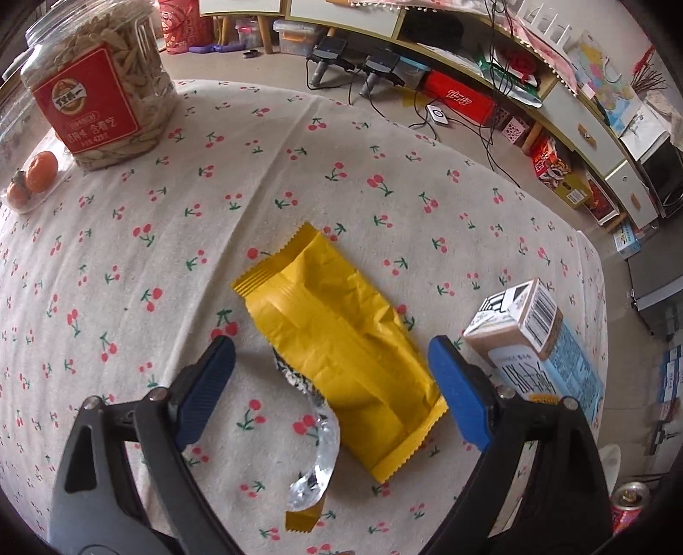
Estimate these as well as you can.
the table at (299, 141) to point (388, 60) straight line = 0.780m
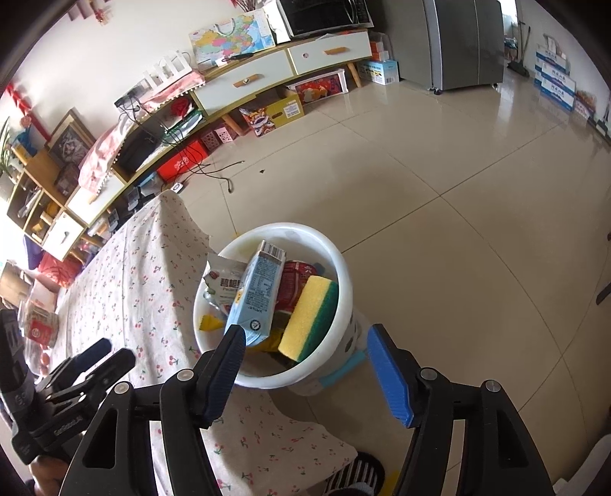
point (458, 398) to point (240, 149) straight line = 1.187m
